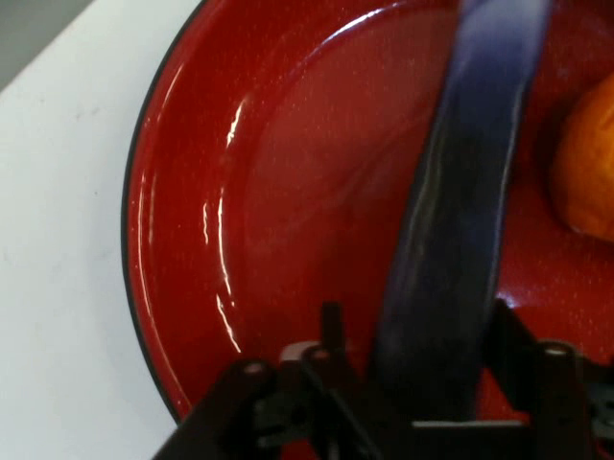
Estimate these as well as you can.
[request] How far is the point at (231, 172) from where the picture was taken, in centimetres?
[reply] Estimated at 23.6 centimetres.
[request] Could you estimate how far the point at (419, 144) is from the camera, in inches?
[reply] That's 9.1 inches.
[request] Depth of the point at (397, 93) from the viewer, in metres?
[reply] Maybe 0.235 metres.
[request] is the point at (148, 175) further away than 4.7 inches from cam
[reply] yes
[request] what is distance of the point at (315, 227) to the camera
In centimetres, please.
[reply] It's about 23.4 centimetres away.
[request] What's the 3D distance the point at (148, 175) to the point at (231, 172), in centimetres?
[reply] That's roughly 3.9 centimetres.
